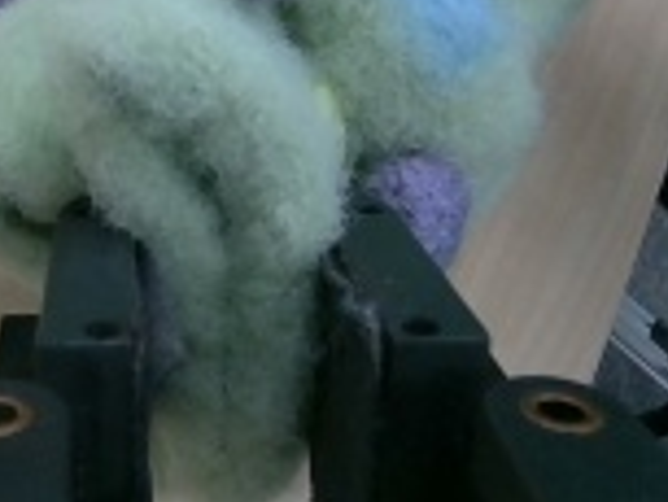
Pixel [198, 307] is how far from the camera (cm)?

The camera is 9.1 cm from pixel [198, 307].

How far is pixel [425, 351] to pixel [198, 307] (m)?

I get 0.024 m.

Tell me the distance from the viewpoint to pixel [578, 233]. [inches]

It's about 9.5 in away.

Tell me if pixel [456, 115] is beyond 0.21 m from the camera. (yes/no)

no

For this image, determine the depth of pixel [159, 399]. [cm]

Looks like 9.2 cm.

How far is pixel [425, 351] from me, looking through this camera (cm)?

Somewhere near 7.7 cm.

